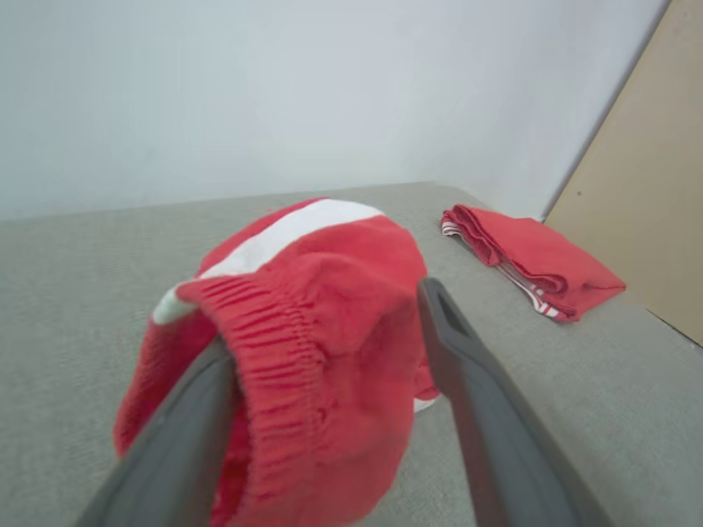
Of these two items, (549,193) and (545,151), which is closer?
(545,151)

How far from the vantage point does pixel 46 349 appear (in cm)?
19.1

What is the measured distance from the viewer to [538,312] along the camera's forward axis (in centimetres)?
36.6

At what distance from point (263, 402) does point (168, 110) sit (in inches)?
19.55

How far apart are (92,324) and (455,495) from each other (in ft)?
0.793

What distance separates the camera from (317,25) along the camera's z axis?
509mm

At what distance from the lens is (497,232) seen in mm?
428

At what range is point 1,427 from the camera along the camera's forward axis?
0.505 ft

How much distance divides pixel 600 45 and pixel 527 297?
2.973 ft

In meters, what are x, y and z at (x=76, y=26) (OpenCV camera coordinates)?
(-0.293, -0.253, 0.364)

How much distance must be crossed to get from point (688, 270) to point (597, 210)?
0.952ft

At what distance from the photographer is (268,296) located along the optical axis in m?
0.093

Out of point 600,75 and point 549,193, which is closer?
point 600,75

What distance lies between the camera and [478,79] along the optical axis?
2.438 ft

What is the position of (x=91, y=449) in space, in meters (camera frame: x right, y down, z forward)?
(-0.125, 0.089, 0.159)

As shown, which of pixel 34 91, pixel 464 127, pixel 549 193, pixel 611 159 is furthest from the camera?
pixel 549 193

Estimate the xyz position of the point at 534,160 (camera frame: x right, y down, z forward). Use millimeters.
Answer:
(537, -302, 1063)

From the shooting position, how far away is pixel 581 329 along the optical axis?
0.369 metres

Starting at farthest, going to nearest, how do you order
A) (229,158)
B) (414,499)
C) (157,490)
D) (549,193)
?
(549,193), (229,158), (414,499), (157,490)

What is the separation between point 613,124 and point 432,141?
66.7cm

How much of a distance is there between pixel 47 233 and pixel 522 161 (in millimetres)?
1074

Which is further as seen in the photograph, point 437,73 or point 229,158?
point 437,73

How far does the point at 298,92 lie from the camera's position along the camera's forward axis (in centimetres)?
54.7
